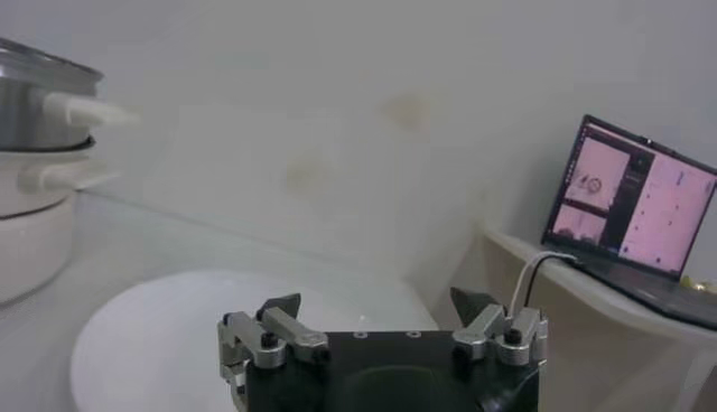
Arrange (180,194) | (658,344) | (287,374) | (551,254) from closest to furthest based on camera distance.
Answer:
(287,374)
(551,254)
(180,194)
(658,344)

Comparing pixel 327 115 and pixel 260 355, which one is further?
pixel 327 115

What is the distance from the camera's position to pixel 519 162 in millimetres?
766

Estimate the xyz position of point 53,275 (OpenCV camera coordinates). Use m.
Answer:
(-0.325, 0.066, 0.385)

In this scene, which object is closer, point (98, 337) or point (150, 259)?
point (98, 337)

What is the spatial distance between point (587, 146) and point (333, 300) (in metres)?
0.563

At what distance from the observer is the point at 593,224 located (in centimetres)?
72.7

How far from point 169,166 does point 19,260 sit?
1.145 feet

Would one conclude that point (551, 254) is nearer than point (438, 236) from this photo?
Yes

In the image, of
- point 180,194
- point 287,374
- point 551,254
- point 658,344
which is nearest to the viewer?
point 287,374

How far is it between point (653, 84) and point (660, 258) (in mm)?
368

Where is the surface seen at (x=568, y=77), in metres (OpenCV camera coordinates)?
(0.418, -0.272, 0.738)

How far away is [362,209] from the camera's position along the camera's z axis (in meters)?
0.730

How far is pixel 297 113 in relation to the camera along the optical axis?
66.3cm

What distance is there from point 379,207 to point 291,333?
1.925ft

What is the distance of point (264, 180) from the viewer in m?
0.683

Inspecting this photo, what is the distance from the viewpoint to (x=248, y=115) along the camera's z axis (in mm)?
650

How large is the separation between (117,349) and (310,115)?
0.477 m

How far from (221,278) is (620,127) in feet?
2.773

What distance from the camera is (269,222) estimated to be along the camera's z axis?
70.4 cm

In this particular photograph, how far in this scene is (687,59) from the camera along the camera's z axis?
772mm

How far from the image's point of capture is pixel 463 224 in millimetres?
777

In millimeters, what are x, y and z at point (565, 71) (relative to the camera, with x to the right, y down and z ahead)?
(408, -284, 732)
